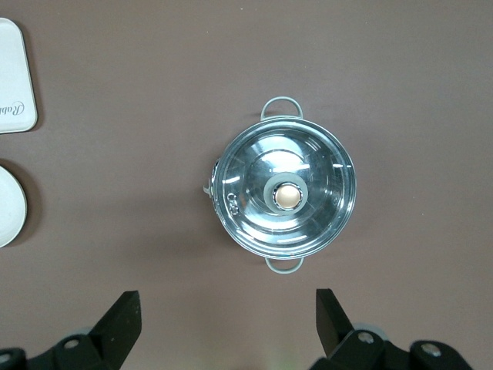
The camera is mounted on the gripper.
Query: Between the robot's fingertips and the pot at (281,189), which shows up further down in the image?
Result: the robot's fingertips
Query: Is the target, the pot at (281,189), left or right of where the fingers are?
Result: right
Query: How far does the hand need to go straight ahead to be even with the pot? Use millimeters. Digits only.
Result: 295
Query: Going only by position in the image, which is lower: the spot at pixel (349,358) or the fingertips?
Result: the spot at pixel (349,358)
